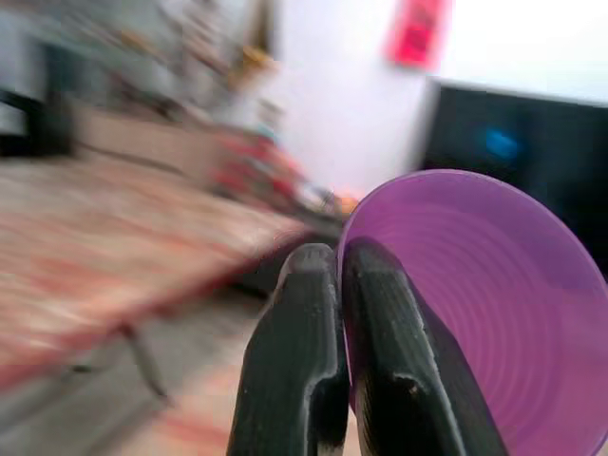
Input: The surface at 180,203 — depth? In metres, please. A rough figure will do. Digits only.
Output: 1.02
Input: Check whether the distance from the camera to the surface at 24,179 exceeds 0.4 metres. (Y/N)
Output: Y.
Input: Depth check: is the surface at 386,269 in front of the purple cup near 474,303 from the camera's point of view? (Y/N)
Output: Y.
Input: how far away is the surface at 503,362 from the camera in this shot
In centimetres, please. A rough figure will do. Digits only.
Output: 12
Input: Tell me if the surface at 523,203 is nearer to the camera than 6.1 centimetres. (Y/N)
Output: N.
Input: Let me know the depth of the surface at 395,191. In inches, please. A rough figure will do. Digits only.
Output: 4
